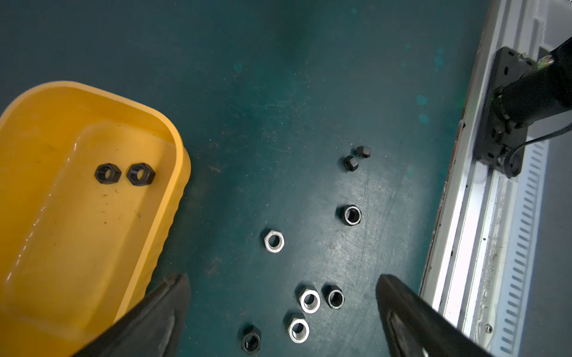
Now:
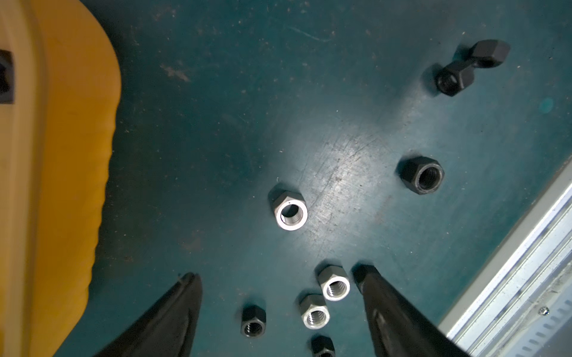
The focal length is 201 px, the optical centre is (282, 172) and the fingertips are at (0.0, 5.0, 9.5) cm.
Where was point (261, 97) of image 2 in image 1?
[255, 178]
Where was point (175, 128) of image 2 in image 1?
[211, 195]
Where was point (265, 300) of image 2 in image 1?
[260, 319]
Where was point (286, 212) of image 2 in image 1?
[272, 243]
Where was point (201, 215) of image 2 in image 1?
[219, 248]
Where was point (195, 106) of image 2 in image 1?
[222, 184]
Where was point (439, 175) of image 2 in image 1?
[359, 213]
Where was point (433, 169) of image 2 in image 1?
[353, 209]
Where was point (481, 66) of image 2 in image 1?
[363, 157]
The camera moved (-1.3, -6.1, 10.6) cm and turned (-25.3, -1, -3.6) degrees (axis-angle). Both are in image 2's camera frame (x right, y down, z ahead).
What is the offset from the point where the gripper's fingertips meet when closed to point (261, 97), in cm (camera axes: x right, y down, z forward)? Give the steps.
Match in image 1: (255, 178)
Lens distortion: small, but non-square pixels can throw off triangulation
Depth by eye ≈ 13.0 cm
Right of the camera ≈ -1.4 cm
Down from the camera ≈ -4.6 cm
From the fingertips = (right, down, depth) - fingertips = (-1.4, -4.6, 13.0) - (0.0, 5.0, 9.5) = (-1.4, -9.6, 3.5) cm
Between the fingers? no
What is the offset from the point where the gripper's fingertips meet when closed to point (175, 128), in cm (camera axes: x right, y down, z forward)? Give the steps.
Match in image 1: (211, 195)
Lens distortion: small
Without the rotation = (211, 195) rotated by (25.3, 1, 3.6) degrees = (213, 99)
Shift in x = 213 - 175 = 38 px
Pixels from centre = 213 - 282 = -69 px
Depth = (focal length * move right - pixels from centre * move ahead) / shift = (201 * (-1.3) - (-69) * 10.6) / 38 = (-261.3 - (-731.4)) / 38 = 470.1 / 38 = 12.4 cm
Right of the camera ≈ -6.7 cm
Down from the camera ≈ -2.5 cm
From the fingertips = (right, down, depth) - fingertips = (-6.7, -2.5, 12.4) - (0.0, 5.0, 9.5) = (-6.7, -7.5, 2.9) cm
Between the fingers? no
